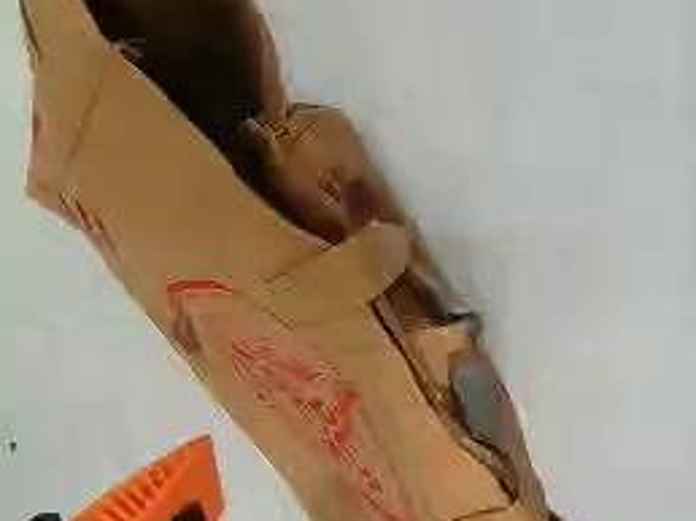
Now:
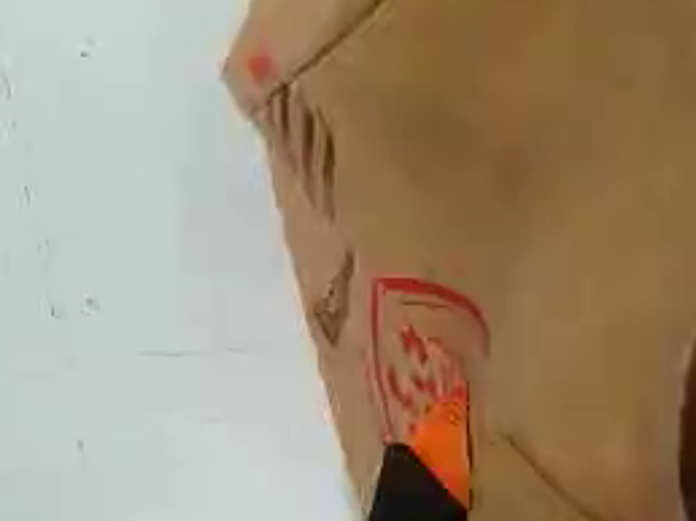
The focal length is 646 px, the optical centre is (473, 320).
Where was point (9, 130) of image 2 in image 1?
hidden
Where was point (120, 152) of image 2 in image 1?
hidden
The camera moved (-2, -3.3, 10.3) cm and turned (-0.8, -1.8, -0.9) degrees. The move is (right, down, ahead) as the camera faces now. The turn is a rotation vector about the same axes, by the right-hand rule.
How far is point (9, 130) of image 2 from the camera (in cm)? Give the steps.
Match in image 1: hidden, so can't triangulate
Estimated depth: about 32.8 cm
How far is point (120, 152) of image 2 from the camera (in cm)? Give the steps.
Match in image 1: hidden, so can't triangulate
Estimated depth: about 34.0 cm
